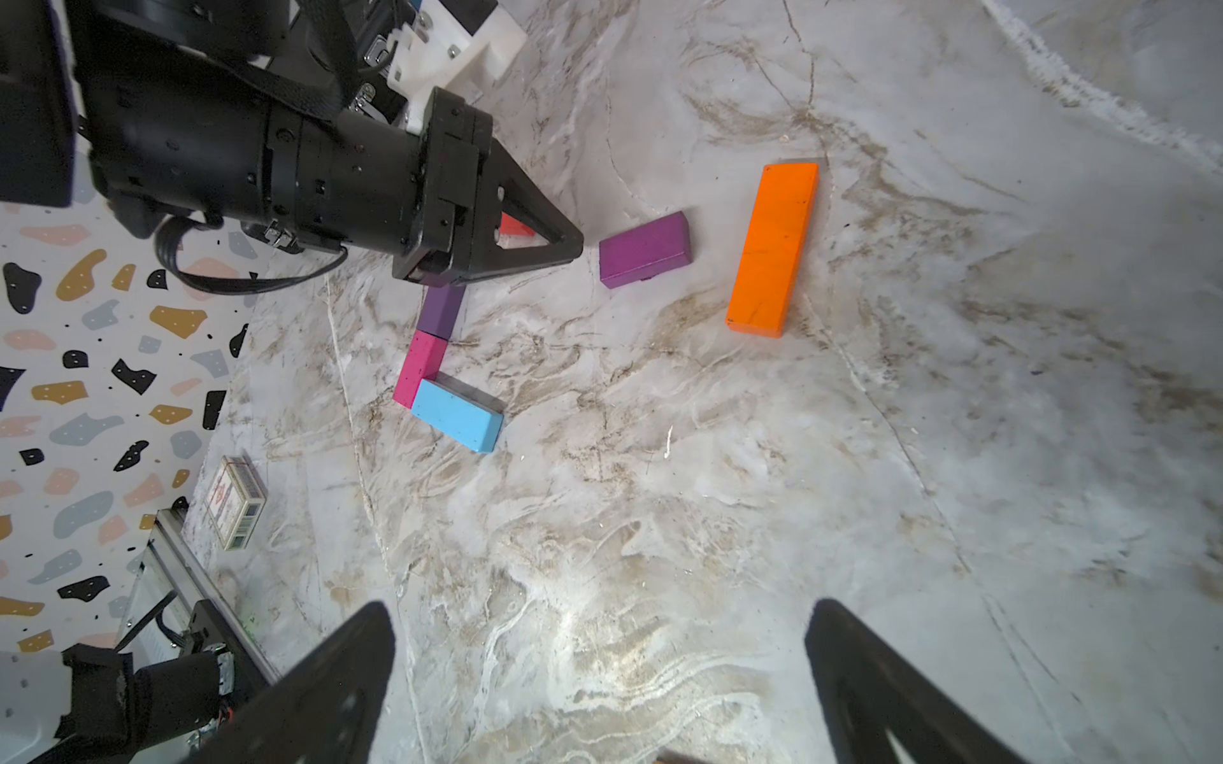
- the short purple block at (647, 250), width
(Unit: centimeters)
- 3.2 cm
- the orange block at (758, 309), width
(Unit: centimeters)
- 3.0 cm
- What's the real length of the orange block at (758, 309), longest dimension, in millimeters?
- 90 mm
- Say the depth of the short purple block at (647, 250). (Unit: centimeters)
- 26.9 cm
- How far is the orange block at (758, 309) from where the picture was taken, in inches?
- 9.0 in
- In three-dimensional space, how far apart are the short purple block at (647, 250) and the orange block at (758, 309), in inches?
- 3.1 in
